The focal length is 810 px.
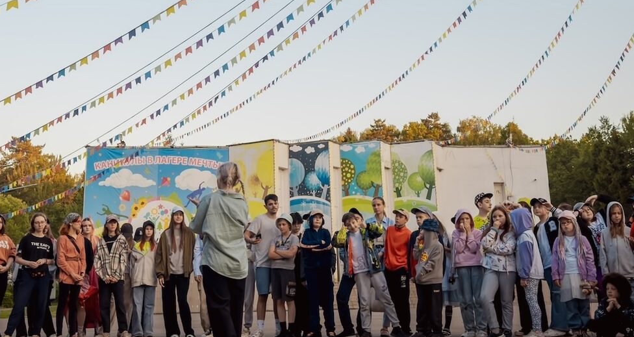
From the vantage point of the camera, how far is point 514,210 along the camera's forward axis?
462 inches

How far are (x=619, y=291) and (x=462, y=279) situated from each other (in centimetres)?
199

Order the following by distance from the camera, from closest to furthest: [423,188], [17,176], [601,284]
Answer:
[601,284], [423,188], [17,176]

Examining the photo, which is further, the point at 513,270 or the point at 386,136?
the point at 386,136

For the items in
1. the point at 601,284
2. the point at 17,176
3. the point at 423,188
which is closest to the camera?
the point at 601,284

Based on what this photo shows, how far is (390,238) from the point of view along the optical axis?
12235mm

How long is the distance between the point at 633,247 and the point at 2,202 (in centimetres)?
6781

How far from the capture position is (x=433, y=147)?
46.1m

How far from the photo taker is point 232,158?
44582 millimetres

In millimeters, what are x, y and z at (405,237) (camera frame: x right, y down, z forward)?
(1283, 1012, 12210)

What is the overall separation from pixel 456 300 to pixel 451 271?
0.59 m

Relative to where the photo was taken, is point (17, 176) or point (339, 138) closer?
point (339, 138)

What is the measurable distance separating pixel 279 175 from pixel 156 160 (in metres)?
6.90

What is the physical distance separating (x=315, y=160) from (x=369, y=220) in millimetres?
4310

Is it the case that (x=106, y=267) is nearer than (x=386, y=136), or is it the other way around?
(x=106, y=267)

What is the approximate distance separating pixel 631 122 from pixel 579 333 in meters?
47.0

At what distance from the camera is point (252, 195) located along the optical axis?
4381 centimetres

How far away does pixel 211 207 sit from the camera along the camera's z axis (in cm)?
773

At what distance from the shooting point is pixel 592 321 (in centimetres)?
1096

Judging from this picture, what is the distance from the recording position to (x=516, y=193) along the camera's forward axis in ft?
151

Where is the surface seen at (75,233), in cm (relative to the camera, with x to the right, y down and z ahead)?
(-364, 99, 1199)

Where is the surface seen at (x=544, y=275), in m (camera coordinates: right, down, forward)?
(3.08, 1.45, 11.61)

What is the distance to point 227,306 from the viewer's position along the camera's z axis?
7.46 metres
